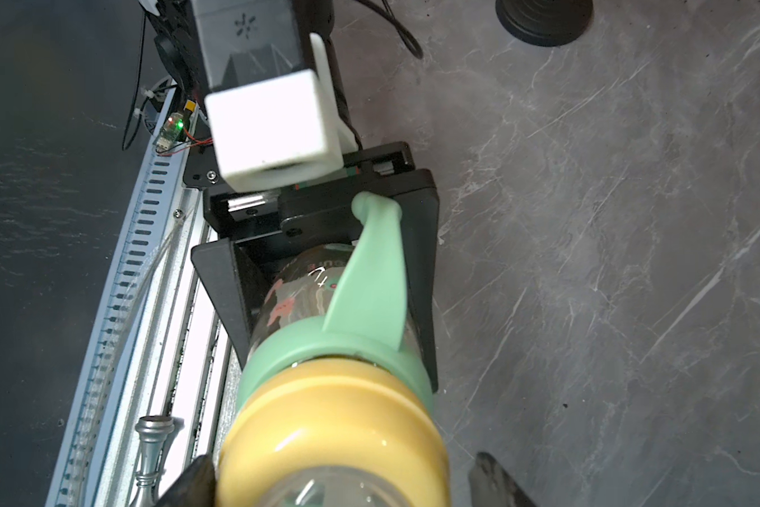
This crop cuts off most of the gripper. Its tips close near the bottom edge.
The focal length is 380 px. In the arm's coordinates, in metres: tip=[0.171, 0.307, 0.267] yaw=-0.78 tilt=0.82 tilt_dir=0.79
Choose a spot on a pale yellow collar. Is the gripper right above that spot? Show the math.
Pale yellow collar: at (327, 442)
Where the gripper would land: (345, 475)
Error right in the image ≈ -0.003 m
Error up in the image ≈ 0.008 m
Image right, in the arm's axes = (cos(yaw), sin(yaw)) = (cos(-0.78), sin(-0.78)) = (0.711, -0.703)
Image up, in the arm's axes = (-sin(yaw), cos(yaw)) = (0.703, 0.711)
Move = error right * image right + error up * image up = -0.003 * (0.711, -0.703) + 0.008 * (0.703, 0.711) = (0.003, 0.008) m
Target = tip + move = (0.171, 0.307) + (0.003, 0.008) = (0.174, 0.315) m
Length of the move = sqrt(0.003^2 + 0.008^2) = 0.009 m
Lined up (within 0.02 m)? 0.009 < 0.02, so yes
